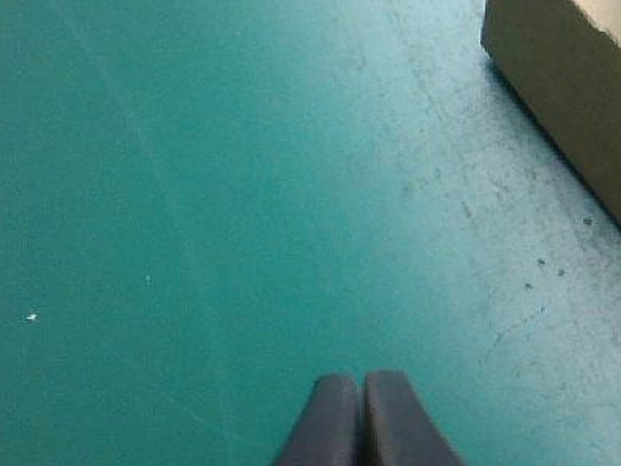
Input: Is point (282, 19) in excess of 90 cm from the lens? Answer yes or no.
Output: no
Input: Checking: how far is point (255, 341) from my camera right now?
Output: 40.3 cm
Input: How far do you reckon point (163, 394) is from point (476, 82)?
Output: 22.9 cm
Input: Point (193, 424) — depth?
Output: 40.2 cm
Input: Could you tell me how far apart point (466, 155) and point (193, 424) really are?
Output: 19.5 cm
Input: Distance of point (466, 155) from the lens?
Output: 39.5 cm
Input: Report the depth value at point (163, 394).
Output: 41.0 cm
Input: If I drew a straight line from point (489, 349) to point (282, 19), how long would it be?
Output: 21.7 cm
